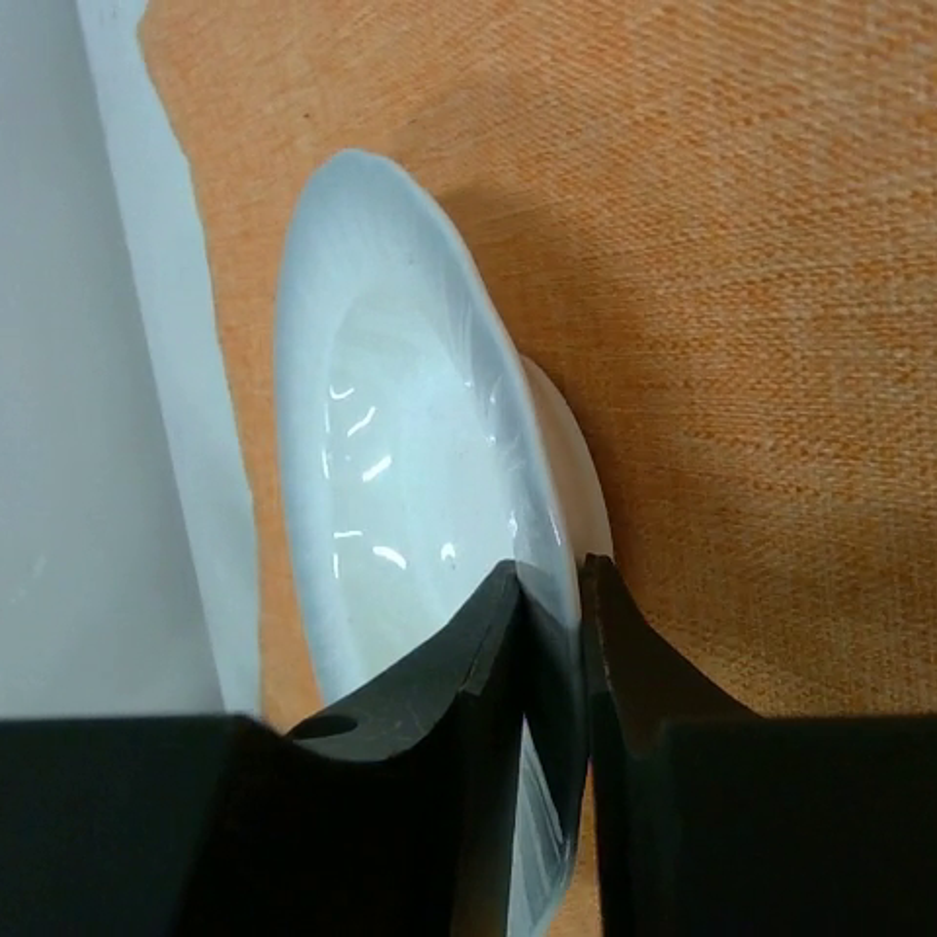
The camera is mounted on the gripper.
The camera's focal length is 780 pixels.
Input: left or right for the plate at x=407, y=449
Output: left
Input: The placemat at x=895, y=293 sideways from the fingers: how far? Roughly is fine. Say it as you would aloud.
Output: five centimetres to the right
Input: how far in front of the tool tip is the plate at x=407, y=449, along the approach
Roughly is fine. Say it as you would aloud.
Output: six centimetres
Input: what is distance of the placemat at x=895, y=293 to the camera
Roughly is fine. Say it as you would aloud.
Output: eleven centimetres
